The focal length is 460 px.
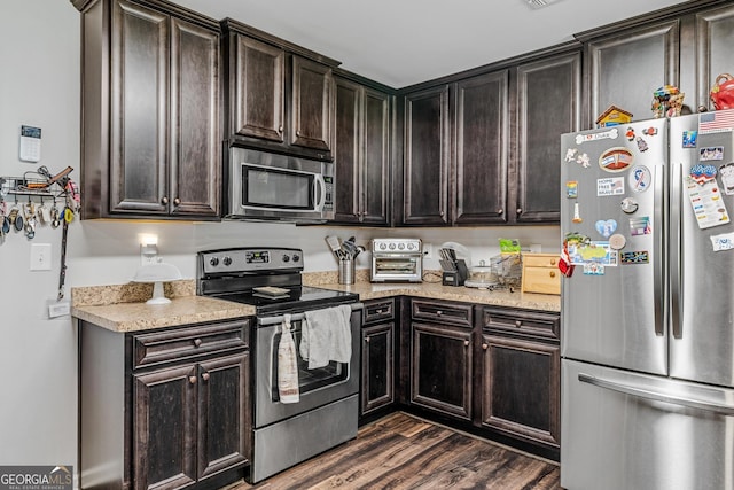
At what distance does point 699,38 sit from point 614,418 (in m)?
1.92

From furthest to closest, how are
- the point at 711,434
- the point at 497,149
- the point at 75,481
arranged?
the point at 497,149 → the point at 75,481 → the point at 711,434

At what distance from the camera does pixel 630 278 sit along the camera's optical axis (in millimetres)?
2055

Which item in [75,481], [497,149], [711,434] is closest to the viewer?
[711,434]

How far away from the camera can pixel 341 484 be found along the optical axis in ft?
7.77

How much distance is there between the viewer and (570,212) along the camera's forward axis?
7.41ft

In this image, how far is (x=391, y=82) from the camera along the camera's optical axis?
3553 mm

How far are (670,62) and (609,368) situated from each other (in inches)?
63.9

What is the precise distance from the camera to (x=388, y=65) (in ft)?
10.5

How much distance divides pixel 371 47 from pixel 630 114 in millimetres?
1559

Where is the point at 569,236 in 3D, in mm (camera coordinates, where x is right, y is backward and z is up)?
(996, -2254, 40)

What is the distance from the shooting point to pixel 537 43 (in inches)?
110

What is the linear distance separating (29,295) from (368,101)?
2.47m

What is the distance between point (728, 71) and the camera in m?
2.22

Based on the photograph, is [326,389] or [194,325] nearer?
[194,325]

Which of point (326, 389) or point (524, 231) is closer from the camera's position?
point (326, 389)

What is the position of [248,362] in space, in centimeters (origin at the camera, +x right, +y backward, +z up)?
(-61, -235, -60)

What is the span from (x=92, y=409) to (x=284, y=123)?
1844mm

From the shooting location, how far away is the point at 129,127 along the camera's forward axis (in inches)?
86.7

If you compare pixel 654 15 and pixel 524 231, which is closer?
pixel 654 15

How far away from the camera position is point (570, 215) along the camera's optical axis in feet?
7.41

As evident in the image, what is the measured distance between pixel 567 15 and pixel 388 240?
6.15 ft

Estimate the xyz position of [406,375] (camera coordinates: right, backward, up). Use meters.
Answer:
(0.28, -3.22, -0.92)
